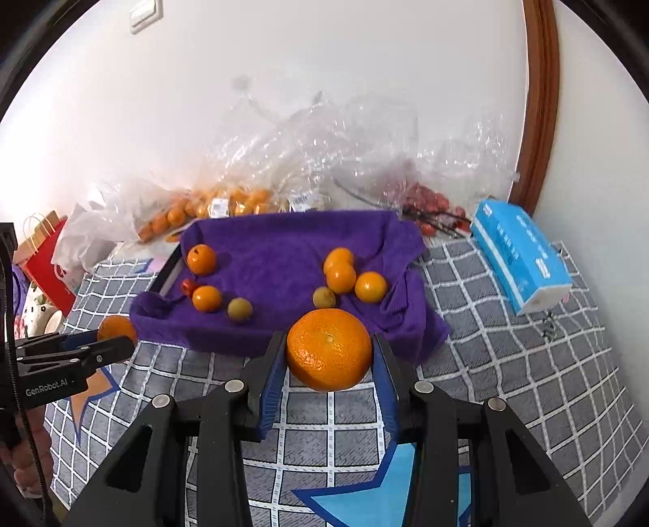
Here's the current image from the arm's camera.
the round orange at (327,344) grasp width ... 0.037 meters
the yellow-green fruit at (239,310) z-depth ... 0.254 meters
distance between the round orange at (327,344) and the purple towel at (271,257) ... 0.255 meters
